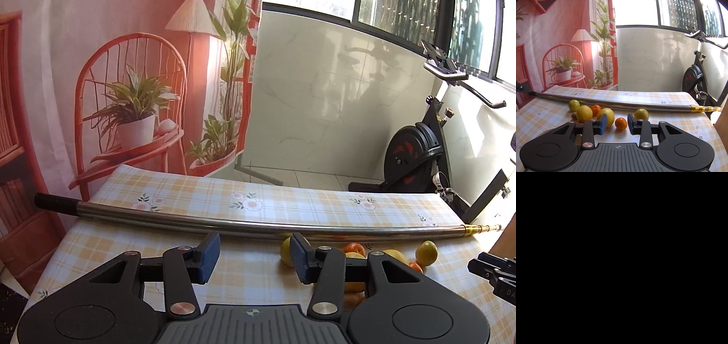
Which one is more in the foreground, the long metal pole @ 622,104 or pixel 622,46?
That would be the long metal pole @ 622,104.
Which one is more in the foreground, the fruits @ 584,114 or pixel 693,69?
That would be the fruits @ 584,114.
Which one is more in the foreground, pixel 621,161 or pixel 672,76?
That would be pixel 621,161.
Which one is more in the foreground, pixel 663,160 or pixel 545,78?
That would be pixel 663,160.
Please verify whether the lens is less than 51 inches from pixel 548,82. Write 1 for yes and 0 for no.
1
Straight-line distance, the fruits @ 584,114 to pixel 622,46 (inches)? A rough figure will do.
Roughly 48 inches.
